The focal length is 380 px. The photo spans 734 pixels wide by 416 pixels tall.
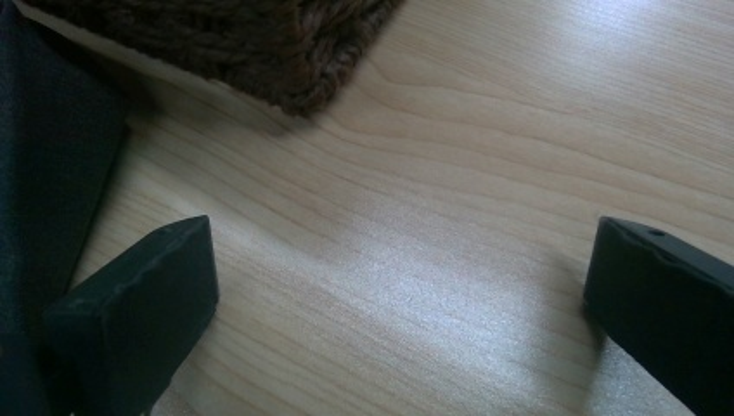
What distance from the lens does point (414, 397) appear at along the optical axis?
0.089 meters

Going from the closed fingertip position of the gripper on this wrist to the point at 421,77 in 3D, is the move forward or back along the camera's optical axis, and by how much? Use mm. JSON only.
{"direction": "forward", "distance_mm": 19}

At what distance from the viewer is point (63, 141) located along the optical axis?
0.276 feet

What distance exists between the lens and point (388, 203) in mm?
110

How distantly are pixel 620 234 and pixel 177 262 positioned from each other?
85mm

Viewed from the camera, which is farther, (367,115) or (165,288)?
(367,115)

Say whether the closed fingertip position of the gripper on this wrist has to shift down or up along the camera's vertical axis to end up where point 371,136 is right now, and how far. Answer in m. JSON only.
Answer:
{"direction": "up", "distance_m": 0.029}

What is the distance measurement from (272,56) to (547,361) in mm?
106

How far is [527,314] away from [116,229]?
11.6 cm

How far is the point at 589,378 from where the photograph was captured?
3.57 inches

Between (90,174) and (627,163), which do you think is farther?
(627,163)

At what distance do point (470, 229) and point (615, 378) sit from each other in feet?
0.163

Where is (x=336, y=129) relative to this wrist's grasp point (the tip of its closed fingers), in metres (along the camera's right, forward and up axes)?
(-0.018, 0.010, 0.032)

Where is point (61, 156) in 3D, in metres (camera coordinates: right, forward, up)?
(-0.068, 0.084, 0.011)

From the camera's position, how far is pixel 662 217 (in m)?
0.108

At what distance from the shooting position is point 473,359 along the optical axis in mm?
93

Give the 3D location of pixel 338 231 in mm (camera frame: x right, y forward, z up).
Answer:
(-8, 107, -7)

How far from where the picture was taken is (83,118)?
0.294 ft

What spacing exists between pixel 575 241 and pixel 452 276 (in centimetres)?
3.7

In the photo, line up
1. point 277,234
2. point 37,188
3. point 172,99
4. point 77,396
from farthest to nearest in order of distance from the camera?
point 172,99
point 277,234
point 37,188
point 77,396

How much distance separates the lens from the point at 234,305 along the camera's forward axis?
9.8 cm

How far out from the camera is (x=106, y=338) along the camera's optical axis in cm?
5.2

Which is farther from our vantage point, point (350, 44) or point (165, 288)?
point (350, 44)

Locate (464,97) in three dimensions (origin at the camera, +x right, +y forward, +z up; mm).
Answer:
(33, 127, 37)

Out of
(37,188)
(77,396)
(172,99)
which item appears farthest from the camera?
(172,99)

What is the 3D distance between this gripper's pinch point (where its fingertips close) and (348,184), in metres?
0.019

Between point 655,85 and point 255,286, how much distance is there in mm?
147
